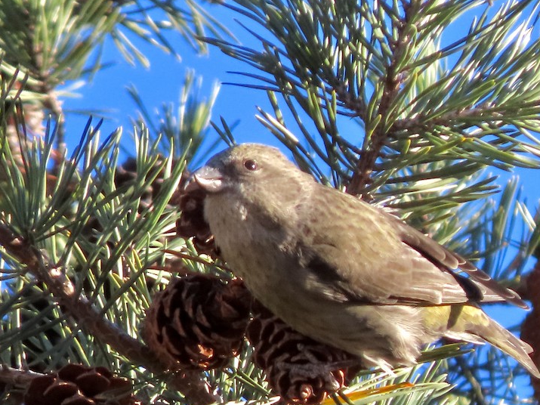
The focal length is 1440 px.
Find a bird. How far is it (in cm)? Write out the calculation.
Location: (344, 263)
Opposite edges: (189, 181), (539, 374)
Size in pixels = √((539 − 189)² + (374 − 181)²) = 400 px
Real size ≈ 15.5 cm
Distance = focal length × real size ÷ size in pixels = 1440 × 15.5 ÷ 400 = 55.8 cm
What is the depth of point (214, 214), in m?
0.52
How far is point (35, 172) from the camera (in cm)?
44.3
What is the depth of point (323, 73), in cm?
50.8
